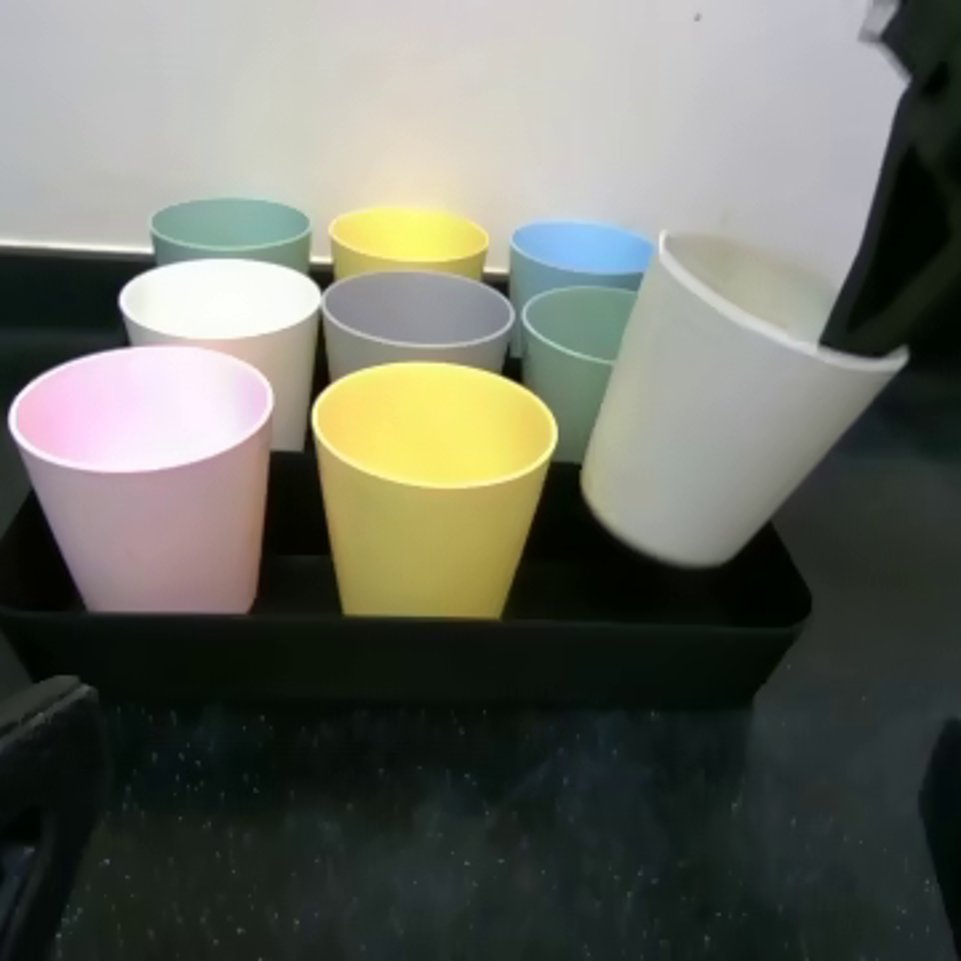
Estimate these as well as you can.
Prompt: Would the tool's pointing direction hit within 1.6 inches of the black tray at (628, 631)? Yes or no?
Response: No.

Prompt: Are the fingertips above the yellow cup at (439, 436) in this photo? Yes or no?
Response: No.

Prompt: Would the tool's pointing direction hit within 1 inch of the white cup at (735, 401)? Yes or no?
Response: No.

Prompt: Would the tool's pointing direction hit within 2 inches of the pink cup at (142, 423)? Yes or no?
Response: No.

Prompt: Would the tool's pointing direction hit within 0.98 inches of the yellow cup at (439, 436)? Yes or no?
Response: No.

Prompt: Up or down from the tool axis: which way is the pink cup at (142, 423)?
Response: Down.

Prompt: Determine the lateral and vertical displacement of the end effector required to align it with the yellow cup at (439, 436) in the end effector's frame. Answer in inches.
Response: Left 1.0 inches, down 1.8 inches.

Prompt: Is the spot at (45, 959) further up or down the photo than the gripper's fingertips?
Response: Down.

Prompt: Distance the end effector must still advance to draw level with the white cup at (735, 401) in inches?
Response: 5.6 inches.

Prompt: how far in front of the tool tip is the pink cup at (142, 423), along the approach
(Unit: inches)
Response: 7.4 inches.

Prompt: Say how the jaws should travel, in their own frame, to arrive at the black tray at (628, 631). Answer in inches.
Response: Right 1.5 inches, down 3.3 inches, forward 5.8 inches.

